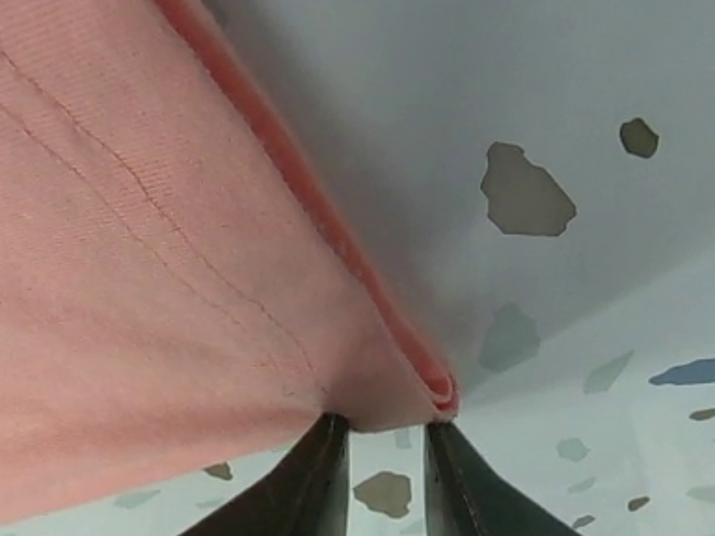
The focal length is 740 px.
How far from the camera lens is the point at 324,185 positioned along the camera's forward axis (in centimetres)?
11.0

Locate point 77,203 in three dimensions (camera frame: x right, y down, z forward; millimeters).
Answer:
(-40, -9, 107)

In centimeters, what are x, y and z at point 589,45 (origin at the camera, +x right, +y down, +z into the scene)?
(2.9, -2.8, 9.3)

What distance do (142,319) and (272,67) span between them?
51mm

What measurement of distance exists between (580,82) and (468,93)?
15 millimetres

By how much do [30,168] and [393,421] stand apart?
8.1cm

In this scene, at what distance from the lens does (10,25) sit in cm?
8.8

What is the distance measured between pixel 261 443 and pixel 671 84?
0.349 feet

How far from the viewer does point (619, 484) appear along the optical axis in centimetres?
18.1

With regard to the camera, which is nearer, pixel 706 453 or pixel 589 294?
pixel 589 294

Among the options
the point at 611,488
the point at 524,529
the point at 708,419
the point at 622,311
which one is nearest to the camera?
the point at 524,529

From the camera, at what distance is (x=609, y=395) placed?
0.150 m

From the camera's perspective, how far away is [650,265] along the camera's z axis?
4.79 inches

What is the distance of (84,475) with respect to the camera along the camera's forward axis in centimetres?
16.6

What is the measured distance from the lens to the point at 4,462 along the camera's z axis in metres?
0.161

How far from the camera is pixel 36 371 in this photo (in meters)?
0.136

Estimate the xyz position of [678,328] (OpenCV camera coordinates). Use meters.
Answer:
(0.060, 0.011, 0.134)

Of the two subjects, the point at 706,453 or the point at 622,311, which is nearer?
the point at 622,311

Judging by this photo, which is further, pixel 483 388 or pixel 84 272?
pixel 483 388

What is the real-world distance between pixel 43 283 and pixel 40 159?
2.6 centimetres

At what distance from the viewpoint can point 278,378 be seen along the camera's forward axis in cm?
13.8

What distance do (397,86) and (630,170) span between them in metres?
0.037

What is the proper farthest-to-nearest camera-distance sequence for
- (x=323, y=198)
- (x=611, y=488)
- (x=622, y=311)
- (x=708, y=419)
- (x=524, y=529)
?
(x=611, y=488) → (x=708, y=419) → (x=622, y=311) → (x=323, y=198) → (x=524, y=529)
